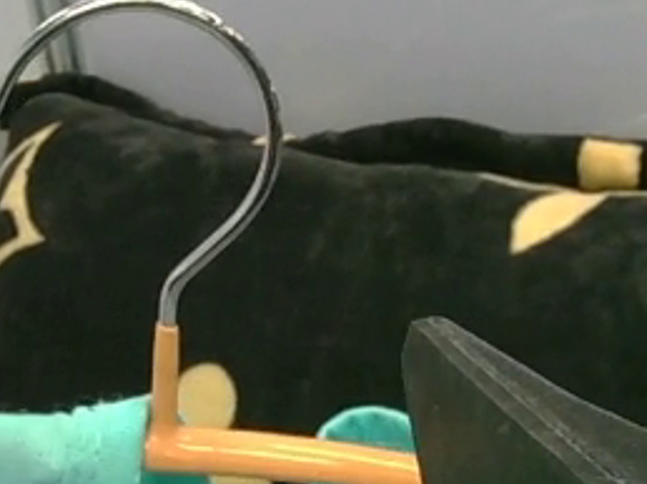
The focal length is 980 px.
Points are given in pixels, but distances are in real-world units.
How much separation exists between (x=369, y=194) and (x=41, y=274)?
22.4 cm

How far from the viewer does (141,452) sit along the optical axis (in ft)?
0.58

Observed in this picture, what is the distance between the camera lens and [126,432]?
17.8 centimetres

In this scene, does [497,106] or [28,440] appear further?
[497,106]

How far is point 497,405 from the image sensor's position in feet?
0.37

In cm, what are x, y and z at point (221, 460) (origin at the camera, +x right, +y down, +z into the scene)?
(-1.9, 4.1, 18.4)

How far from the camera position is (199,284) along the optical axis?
57.9 centimetres

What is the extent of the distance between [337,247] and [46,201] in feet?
0.73

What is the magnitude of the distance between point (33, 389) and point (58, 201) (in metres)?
0.13

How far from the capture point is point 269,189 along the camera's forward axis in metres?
0.60

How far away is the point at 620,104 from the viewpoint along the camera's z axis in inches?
25.46

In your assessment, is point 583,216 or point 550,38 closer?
point 583,216

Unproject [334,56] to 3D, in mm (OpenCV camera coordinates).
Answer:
(7, -135, 720)

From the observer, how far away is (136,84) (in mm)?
815

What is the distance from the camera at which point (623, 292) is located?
0.50 metres

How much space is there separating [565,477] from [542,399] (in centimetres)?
1.7

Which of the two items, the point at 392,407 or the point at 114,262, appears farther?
the point at 114,262

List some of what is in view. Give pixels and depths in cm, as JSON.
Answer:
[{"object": "metal hook", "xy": [272, 146], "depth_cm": 65.4}]
